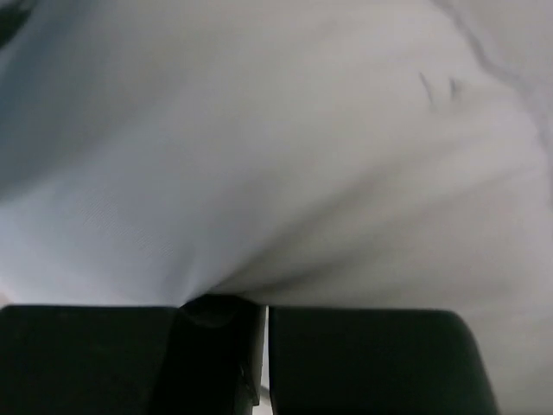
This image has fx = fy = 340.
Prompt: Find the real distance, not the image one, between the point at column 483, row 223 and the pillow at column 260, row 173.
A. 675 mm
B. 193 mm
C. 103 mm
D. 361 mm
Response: C

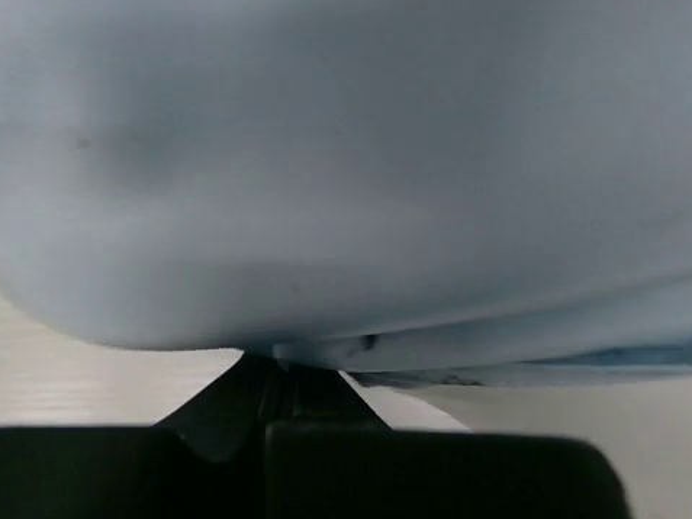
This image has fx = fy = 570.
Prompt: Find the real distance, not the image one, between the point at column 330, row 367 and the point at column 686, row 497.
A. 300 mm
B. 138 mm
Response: A

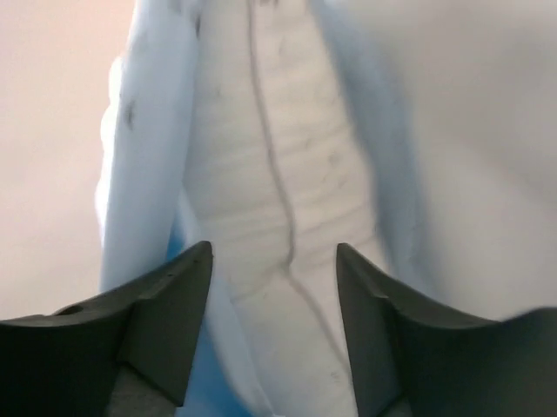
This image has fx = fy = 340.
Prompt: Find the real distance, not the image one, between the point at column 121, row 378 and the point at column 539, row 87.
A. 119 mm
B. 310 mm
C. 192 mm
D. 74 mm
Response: C

